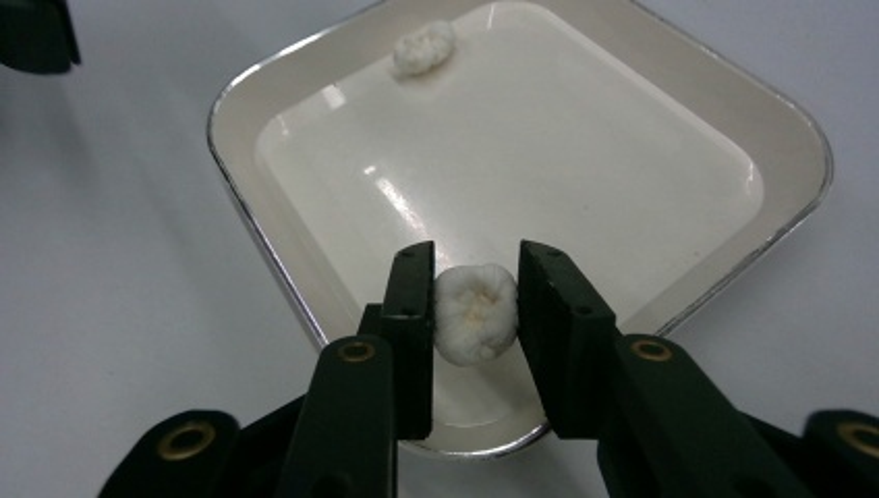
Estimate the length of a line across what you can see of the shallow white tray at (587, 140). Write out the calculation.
Physical size ≈ 17.8 cm
Opposite edges: (225, 176), (828, 157)
Apparent size = √((828 − 225)² + (176 − 157)²) = 603 px
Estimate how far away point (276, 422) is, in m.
0.063
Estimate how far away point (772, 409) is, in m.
0.112
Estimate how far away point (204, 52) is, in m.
0.193
